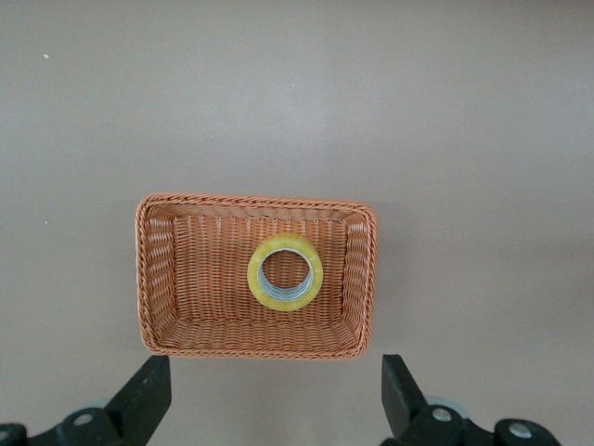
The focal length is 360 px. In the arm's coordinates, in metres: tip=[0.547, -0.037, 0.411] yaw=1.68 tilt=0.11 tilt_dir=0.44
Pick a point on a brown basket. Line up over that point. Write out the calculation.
Brown basket: pixel (197, 241)
Where the gripper would land: (284, 218)
Gap right in the picture ~ -0.138 m
Gap up in the picture ~ -0.033 m
Picture right, in the arm's axes = (cos(yaw), sin(yaw)) = (cos(1.68), sin(1.68)) = (-0.109, 0.994)
Picture up, in the arm's axes = (-sin(yaw), cos(yaw)) = (-0.994, -0.109)
Move = gap right * picture right + gap up * picture up = -0.138 * (-0.109, 0.994) + (-0.033) * (-0.994, -0.109) = (0.048, -0.134) m
New position = tip + move = (0.547, -0.037) + (0.048, -0.134) = (0.595, -0.171) m
Length of the move = sqrt(0.048**2 + (-0.134)**2) = 0.142 m
Lined up before moving (within 0.02 m)? 0.142 >= 0.02, so no
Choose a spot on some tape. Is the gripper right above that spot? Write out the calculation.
Tape: pixel (283, 299)
Where the gripper would land: (284, 218)
Gap right in the picture ~ -0.004 m
Gap up in the picture ~ -0.117 m
Picture right, in the arm's axes = (cos(yaw), sin(yaw)) = (cos(1.68), sin(1.68)) = (-0.109, 0.994)
Picture up, in the arm's axes = (-sin(yaw), cos(yaw)) = (-0.994, -0.109)
Move = gap right * picture right + gap up * picture up = -0.004 * (-0.109, 0.994) + (-0.117) * (-0.994, -0.109) = (0.117, 0.009) m
New position = tip + move = (0.547, -0.037) + (0.117, 0.009) = (0.664, -0.028) m
Length of the move = sqrt(0.117**2 + 0.009**2) = 0.117 m
Lined up (within 0.02 m)? 0.117 >= 0.02, so no
